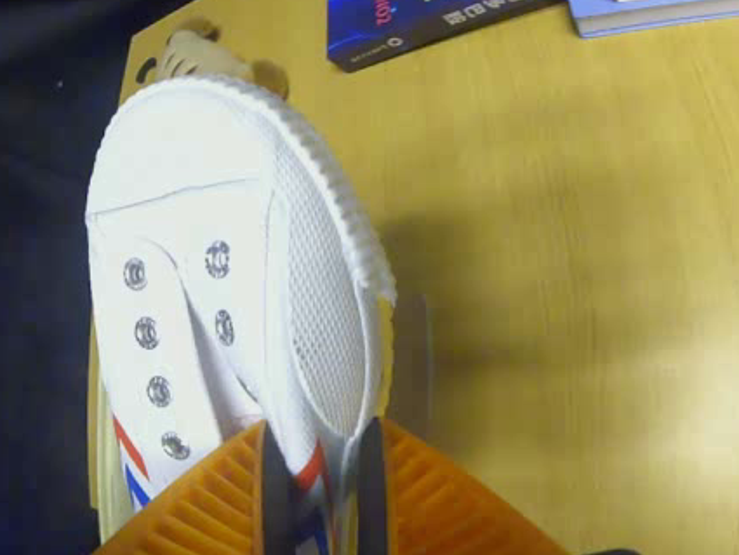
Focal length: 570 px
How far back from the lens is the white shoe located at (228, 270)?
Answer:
About 0.139 meters
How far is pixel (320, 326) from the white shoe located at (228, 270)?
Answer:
About 0.028 meters
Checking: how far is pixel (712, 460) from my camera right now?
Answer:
About 0.326 meters
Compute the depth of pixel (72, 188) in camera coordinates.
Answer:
About 1.031 meters
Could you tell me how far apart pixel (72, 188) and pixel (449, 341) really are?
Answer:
About 0.920 meters
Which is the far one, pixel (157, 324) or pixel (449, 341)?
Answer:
Pixel (449, 341)
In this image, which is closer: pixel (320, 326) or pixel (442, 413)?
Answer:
Pixel (320, 326)
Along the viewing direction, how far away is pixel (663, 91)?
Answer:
About 0.388 meters
